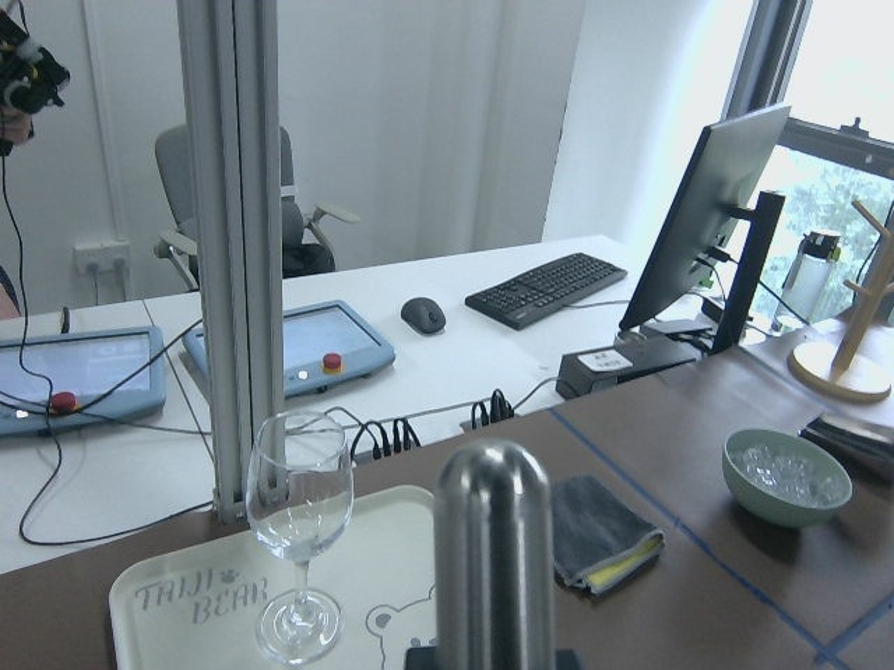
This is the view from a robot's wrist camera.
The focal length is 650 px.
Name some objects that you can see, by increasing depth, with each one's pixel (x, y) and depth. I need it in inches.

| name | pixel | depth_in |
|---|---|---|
| clear wine glass | [299, 494] | 17.6 |
| cream tray | [197, 607] | 21.5 |
| gray cloth | [598, 542] | 25.2 |
| green bowl | [785, 480] | 28.6 |
| black computer monitor | [729, 157] | 38.4 |
| black computer mouse | [423, 314] | 48.6 |
| white bottle | [809, 272] | 50.4 |
| black keyboard | [520, 302] | 52.8 |

